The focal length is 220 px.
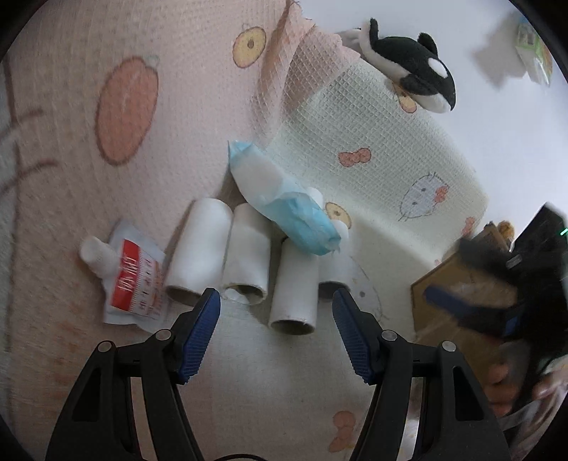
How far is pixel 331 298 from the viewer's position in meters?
0.24

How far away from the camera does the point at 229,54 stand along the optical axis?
0.17m

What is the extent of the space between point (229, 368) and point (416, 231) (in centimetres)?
44.9

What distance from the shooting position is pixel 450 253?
433 millimetres

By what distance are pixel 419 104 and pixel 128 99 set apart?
1.242 ft

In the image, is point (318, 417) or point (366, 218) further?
point (366, 218)

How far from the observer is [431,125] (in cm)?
26.2

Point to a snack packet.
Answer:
(536,53)

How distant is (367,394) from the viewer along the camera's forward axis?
0.18 meters

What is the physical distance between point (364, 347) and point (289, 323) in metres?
0.14

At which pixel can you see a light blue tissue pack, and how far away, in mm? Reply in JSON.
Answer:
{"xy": [284, 205], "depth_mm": 168}

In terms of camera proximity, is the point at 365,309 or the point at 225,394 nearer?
the point at 225,394

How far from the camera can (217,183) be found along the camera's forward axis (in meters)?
0.23

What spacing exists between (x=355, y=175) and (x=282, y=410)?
0.34 meters

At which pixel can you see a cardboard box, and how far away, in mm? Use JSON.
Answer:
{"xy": [458, 283], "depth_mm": 217}

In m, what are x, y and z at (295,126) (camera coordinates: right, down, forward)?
(0.023, -0.161, 0.289)

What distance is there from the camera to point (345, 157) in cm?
32.2

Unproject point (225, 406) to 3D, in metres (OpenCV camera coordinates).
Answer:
(-0.042, 0.131, 0.128)

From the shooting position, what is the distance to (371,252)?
320 mm

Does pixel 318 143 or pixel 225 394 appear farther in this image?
pixel 318 143

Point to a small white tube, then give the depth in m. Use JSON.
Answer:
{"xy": [96, 255], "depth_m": 0.081}
